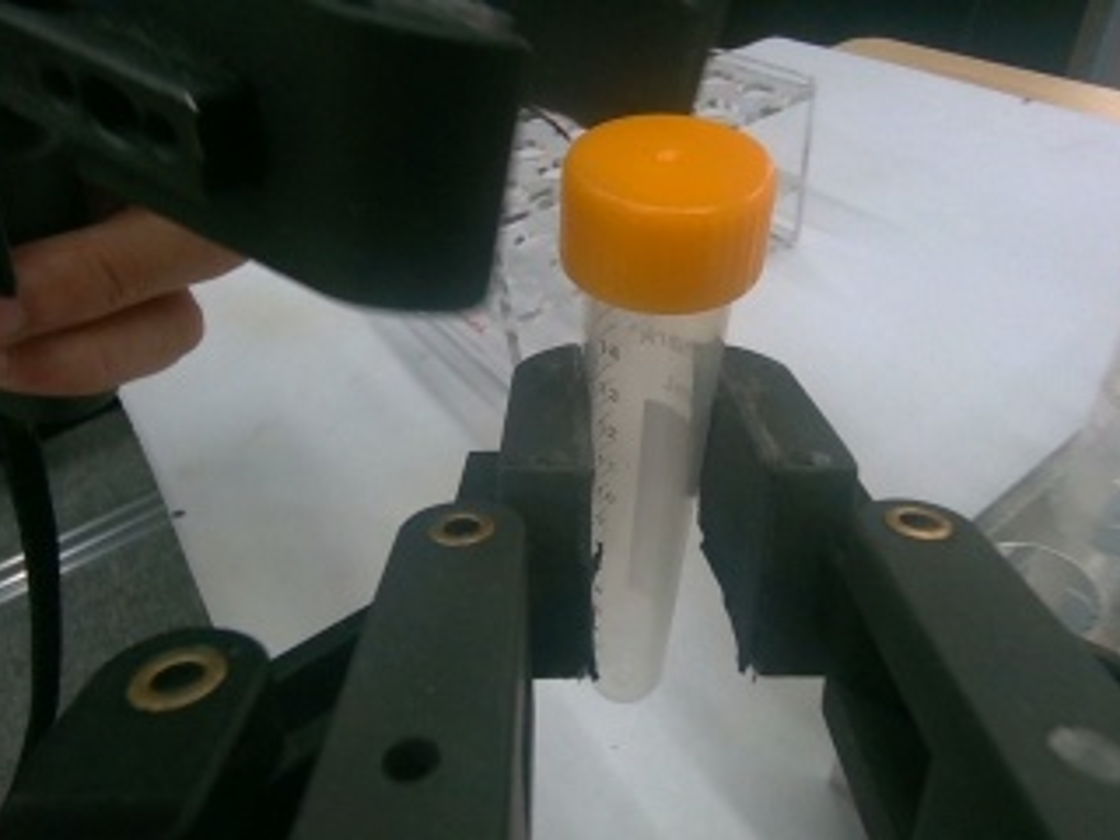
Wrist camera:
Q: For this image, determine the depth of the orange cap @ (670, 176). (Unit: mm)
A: 62 mm
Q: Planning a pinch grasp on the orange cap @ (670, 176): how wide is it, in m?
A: 0.017 m
